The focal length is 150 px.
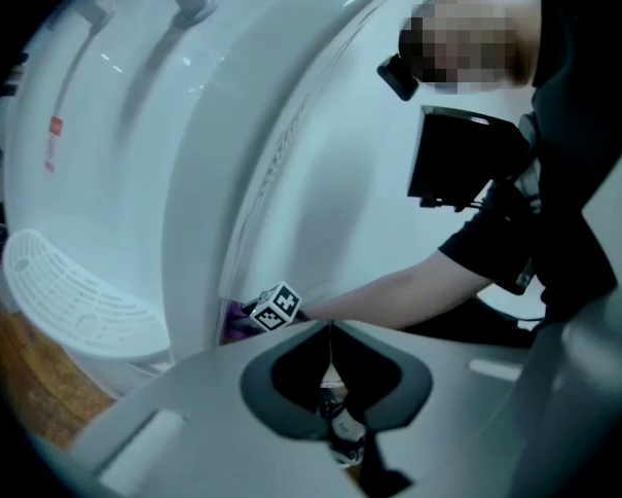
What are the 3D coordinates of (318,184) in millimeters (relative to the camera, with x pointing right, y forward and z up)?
(19, 407, 179)

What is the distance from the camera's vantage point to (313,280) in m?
0.53

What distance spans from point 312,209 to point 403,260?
0.44 meters

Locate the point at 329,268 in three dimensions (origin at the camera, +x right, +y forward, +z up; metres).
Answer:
(0.063, 0.519, -0.065)

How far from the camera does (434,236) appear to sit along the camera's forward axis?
559 mm

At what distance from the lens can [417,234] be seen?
540 mm

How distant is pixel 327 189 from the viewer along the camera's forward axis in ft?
1.37

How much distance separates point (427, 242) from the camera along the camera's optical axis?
1.848 ft

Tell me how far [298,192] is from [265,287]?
0.32 m

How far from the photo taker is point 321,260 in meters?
0.50

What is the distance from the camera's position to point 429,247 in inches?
22.65

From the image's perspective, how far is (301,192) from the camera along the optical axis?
0.41 metres

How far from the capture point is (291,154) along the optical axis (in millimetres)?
365

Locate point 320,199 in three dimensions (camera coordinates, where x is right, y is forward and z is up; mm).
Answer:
(26, 423, 142)
